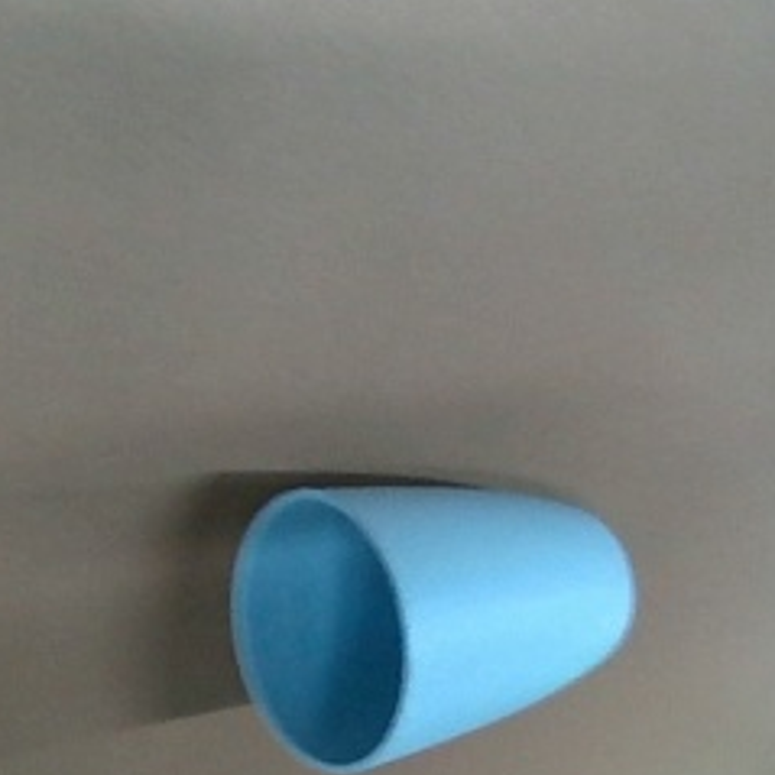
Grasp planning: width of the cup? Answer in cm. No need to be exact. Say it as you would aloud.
seven centimetres

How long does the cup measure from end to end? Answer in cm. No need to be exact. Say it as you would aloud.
twelve centimetres

